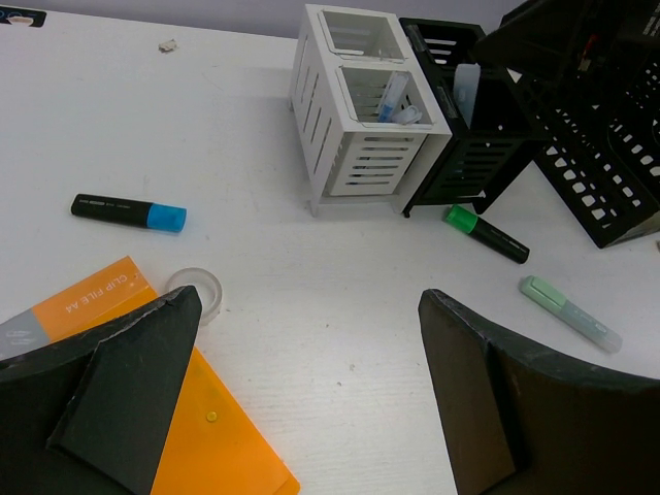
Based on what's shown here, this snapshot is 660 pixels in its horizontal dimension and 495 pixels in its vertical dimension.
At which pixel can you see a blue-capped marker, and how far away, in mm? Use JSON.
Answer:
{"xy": [129, 211], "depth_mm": 392}

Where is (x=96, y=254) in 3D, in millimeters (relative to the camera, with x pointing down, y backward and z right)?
(3, -379, -213)

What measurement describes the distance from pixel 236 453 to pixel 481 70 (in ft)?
1.44

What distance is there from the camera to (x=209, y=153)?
0.47m

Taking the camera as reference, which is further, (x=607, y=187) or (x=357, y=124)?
(x=607, y=187)

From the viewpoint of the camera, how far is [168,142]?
18.22 inches

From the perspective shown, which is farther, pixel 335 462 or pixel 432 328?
pixel 335 462

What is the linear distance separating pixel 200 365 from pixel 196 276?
82 mm

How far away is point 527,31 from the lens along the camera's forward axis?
0.32 m

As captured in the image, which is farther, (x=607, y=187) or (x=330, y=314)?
(x=607, y=187)

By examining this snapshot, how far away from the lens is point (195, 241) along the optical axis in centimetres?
40.6

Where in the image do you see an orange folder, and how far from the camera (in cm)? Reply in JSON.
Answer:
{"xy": [222, 444], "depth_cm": 31.6}

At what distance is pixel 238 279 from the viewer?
395mm

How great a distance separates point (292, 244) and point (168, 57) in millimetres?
323

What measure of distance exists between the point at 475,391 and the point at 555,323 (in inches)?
16.41

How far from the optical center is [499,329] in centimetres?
10.1

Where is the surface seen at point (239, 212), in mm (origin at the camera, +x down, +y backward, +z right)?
(-41, -435, -88)

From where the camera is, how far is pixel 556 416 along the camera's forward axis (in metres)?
0.06

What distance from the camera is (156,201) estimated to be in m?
0.42
